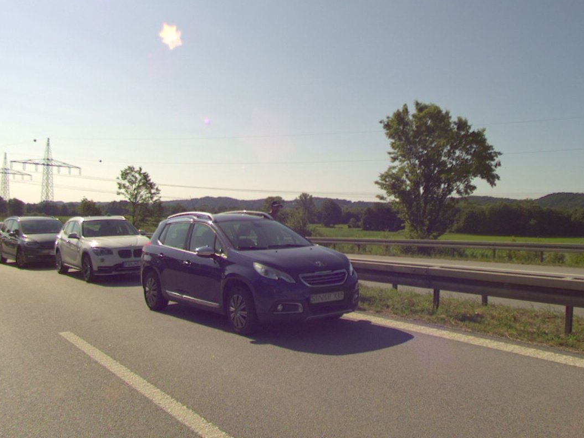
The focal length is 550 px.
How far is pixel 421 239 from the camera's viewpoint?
95.1ft

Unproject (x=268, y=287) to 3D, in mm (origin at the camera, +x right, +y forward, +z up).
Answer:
(-285, 6562, -785)

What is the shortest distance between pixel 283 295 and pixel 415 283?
248cm

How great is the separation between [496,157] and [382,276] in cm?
2327

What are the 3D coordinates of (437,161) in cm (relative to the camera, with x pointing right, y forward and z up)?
(812, 3107, 313)

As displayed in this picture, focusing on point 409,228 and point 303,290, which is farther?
point 409,228

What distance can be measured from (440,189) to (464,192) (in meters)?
3.02

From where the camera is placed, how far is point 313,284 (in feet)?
22.7

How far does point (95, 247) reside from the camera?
12825mm

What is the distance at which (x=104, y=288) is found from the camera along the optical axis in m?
12.1

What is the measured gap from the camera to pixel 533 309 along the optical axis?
29.3 ft

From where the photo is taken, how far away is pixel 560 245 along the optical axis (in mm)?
20067

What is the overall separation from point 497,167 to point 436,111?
4427 millimetres

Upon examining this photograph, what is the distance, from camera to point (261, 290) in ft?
21.6

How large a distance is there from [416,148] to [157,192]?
150 ft

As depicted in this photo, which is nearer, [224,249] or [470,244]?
[224,249]

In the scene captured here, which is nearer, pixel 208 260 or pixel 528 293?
pixel 528 293

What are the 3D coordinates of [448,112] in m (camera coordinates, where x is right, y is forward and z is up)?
(8.71, 30.97, 5.78)

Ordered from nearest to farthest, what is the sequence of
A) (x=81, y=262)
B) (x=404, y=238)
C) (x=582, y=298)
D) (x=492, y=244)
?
(x=582, y=298) → (x=81, y=262) → (x=492, y=244) → (x=404, y=238)

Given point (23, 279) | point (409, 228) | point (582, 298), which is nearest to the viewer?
point (582, 298)

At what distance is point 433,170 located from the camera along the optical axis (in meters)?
31.3

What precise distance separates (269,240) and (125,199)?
6552 cm

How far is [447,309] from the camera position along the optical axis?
8485 mm
